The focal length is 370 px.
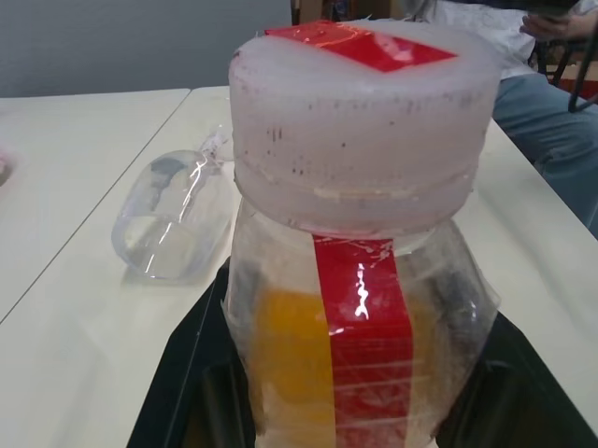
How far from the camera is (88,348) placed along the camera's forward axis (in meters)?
0.220

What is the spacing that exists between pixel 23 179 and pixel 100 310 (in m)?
0.251

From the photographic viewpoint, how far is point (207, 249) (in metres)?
0.276

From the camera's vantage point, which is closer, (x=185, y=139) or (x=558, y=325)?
(x=558, y=325)

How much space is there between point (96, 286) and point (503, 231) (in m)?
0.298

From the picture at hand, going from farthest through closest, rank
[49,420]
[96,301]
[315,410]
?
1. [96,301]
2. [49,420]
3. [315,410]

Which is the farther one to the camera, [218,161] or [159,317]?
[218,161]

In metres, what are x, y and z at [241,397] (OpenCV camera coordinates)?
(-0.010, 0.030, 0.063)

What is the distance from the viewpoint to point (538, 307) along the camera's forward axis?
0.218 meters

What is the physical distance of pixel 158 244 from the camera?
27.0cm

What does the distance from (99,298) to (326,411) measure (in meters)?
0.237

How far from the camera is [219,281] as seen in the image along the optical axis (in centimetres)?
7.5

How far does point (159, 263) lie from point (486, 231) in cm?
24.1

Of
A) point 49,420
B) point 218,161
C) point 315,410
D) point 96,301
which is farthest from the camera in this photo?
point 218,161

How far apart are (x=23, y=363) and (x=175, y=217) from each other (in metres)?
0.123

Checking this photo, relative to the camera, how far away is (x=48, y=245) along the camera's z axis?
302mm

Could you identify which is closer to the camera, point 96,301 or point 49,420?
point 49,420

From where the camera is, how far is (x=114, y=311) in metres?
0.241

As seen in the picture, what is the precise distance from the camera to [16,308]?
25.0 centimetres

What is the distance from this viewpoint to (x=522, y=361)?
62mm

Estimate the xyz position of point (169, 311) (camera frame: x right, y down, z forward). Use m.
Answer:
(-0.083, 0.057, 0.237)

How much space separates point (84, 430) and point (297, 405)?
0.577ft

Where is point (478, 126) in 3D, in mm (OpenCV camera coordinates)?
(31, -16, 62)
